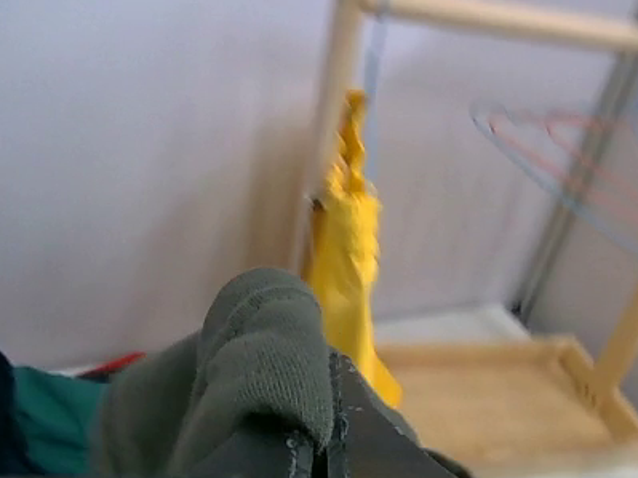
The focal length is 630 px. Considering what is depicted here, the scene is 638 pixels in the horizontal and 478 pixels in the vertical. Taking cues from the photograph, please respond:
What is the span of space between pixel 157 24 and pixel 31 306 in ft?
1.28

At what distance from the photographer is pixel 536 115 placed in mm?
993

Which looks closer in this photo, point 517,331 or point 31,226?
point 31,226

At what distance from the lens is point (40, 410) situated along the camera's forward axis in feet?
2.06

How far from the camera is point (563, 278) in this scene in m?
1.15

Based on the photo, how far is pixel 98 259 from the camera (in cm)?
80.6

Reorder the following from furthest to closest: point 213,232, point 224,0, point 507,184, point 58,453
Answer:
point 507,184
point 213,232
point 224,0
point 58,453

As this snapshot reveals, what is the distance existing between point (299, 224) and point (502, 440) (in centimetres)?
44.2

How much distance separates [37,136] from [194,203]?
0.665 feet

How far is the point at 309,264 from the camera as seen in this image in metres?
0.67

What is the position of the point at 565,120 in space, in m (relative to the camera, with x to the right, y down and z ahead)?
(0.395, -0.191, 1.022)

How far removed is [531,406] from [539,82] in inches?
19.21

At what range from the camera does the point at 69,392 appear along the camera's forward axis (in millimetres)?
631

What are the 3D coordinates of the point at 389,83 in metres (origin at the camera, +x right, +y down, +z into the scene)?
(0.090, -0.206, 0.847)

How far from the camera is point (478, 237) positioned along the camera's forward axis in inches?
43.11

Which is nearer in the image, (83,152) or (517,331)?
(83,152)

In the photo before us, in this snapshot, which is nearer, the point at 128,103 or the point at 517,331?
the point at 128,103

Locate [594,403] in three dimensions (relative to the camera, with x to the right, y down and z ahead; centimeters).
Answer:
(41.8, 25.1, 93.7)

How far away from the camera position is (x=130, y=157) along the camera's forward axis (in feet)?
2.46

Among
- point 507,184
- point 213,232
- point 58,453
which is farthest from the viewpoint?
point 507,184

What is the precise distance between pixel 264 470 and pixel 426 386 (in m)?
0.88

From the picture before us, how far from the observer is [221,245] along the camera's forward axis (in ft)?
2.87

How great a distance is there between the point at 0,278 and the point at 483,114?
701 millimetres
